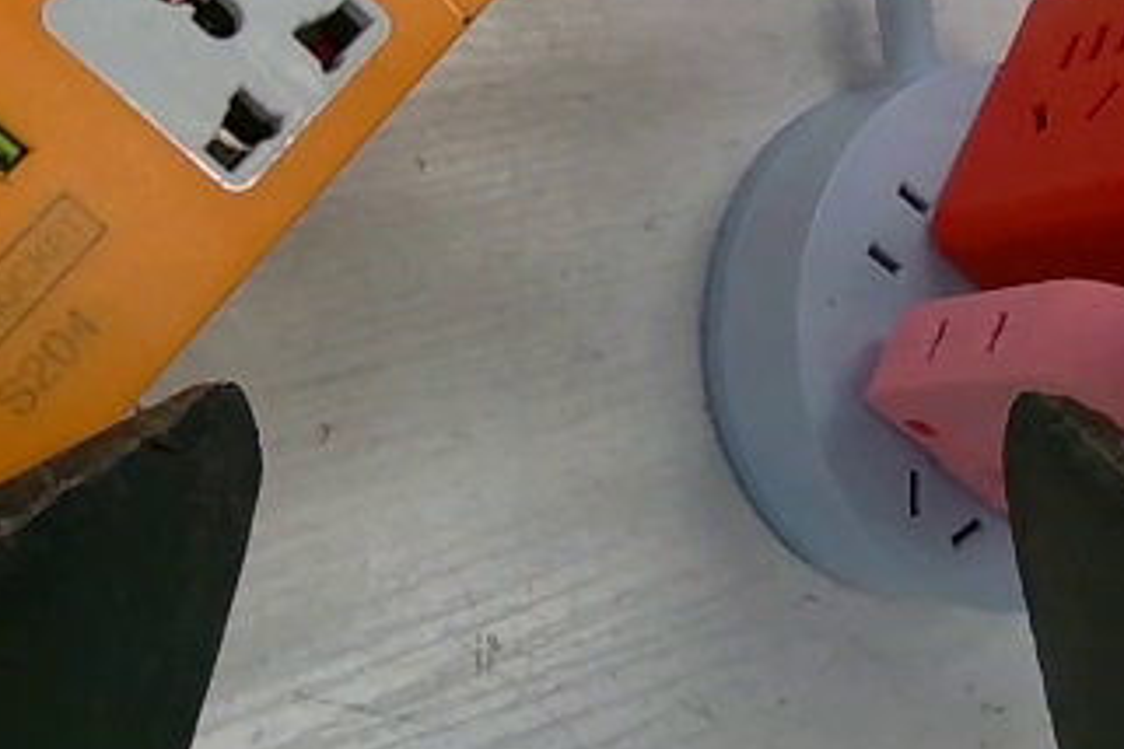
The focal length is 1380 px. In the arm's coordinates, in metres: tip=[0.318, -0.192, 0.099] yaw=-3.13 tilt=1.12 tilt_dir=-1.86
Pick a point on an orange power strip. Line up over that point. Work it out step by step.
Orange power strip: pixel (106, 117)
Spot straight below the gripper: (375, 439)
Offset right in the picture ≈ -0.048 m
Offset up in the picture ≈ 0.039 m
Picture right, in the arm's axes = (cos(yaw), sin(yaw)) = (cos(-3.13), sin(-3.13)) = (-1.000, -0.012)
Picture up, in the arm's axes = (-sin(yaw), cos(yaw)) = (0.012, -1.000)
Move = offset right · picture right + offset up · picture up = -0.048 · (-1.000, -0.012) + 0.039 · (0.012, -1.000) = (0.048, -0.038) m
New position = tip + move = (0.318, -0.192) + (0.048, -0.038) = (0.366, -0.230) m
Distance to move = √(0.048² + (-0.038)²) = 0.061 m
Already lined up (within 0.02 m)? 0.061 ≥ 0.02, so no
